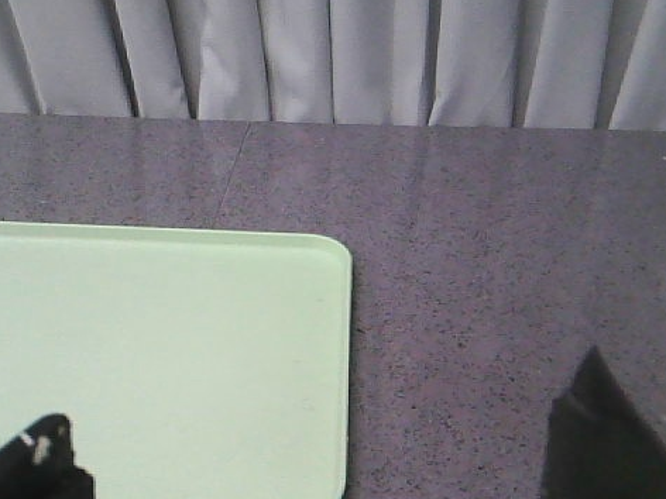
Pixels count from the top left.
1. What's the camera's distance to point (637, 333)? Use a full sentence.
The distance from the camera to point (637, 333) comes out to 464 mm.
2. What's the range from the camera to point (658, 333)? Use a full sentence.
In this image, the depth of point (658, 333) is roughly 465 mm.
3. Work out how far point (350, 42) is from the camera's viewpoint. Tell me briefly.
Point (350, 42) lies at roughly 711 mm from the camera.
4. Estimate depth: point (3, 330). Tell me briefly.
Point (3, 330) has a depth from the camera of 444 mm.
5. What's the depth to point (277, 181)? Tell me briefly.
The image puts point (277, 181) at a depth of 643 mm.
